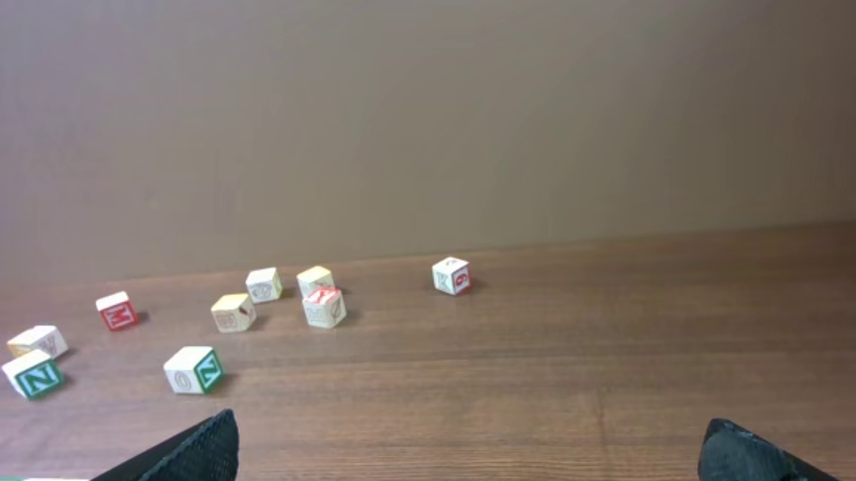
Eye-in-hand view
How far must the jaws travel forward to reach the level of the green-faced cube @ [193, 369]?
Roughly 259 millimeters

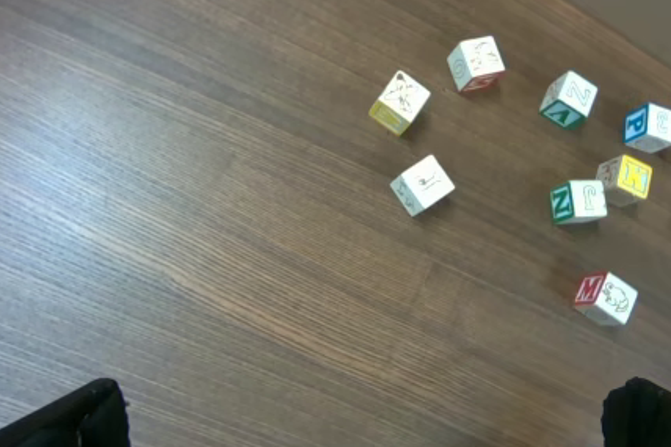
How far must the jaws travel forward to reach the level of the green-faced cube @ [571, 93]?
Roughly 344 millimeters

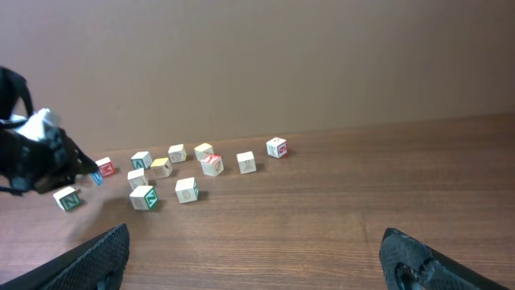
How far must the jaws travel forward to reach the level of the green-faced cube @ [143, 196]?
Roughly 278 millimeters

